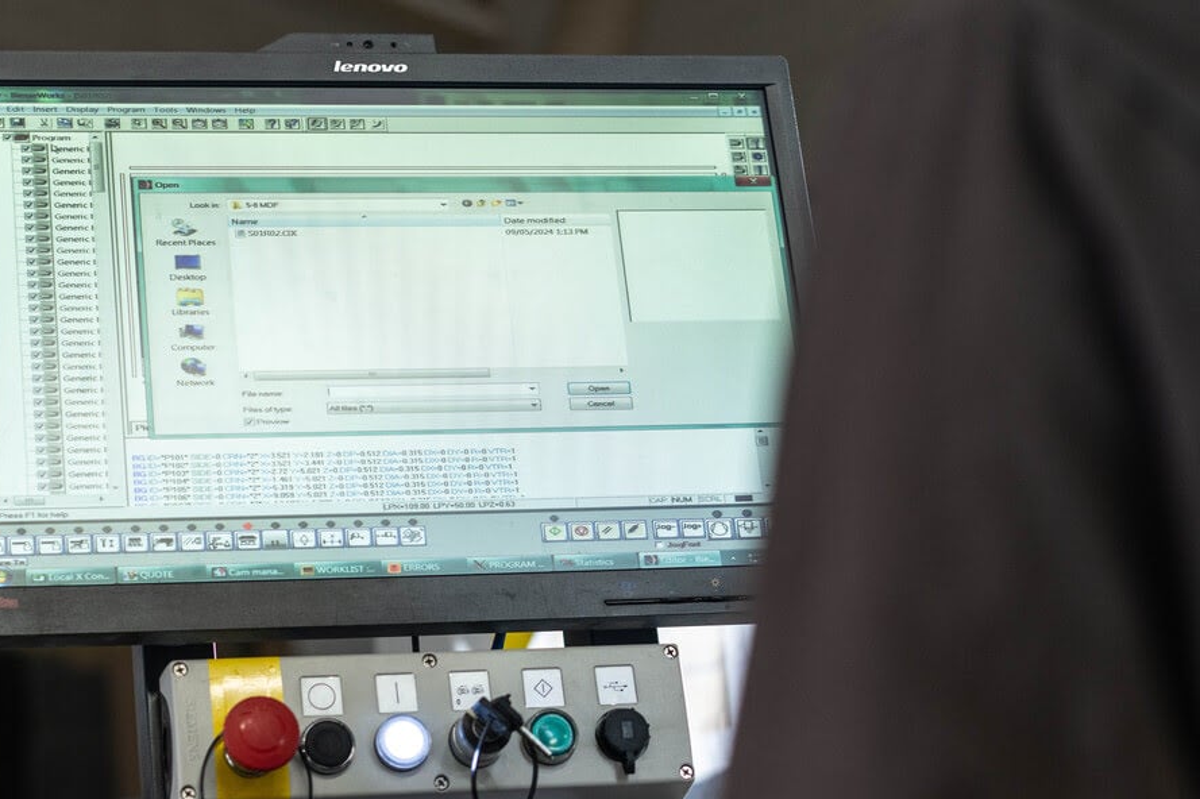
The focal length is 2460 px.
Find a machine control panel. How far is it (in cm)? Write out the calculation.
Position in the image: (423, 737)
Endpoints: (170, 742), (685, 722)
Apparent span = sqrt((685 - 170)^2 + (742 - 722)^2) = 515 px
Real span ≈ 31.8 cm
Depth = focal length * real span / apparent span = 2460 * 31.8 / 515 = 151.9 cm
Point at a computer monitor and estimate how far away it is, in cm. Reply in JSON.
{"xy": [358, 342], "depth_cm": 156.8}
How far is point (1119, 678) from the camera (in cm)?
84.3
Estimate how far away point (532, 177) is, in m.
1.628
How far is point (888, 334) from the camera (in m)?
0.876
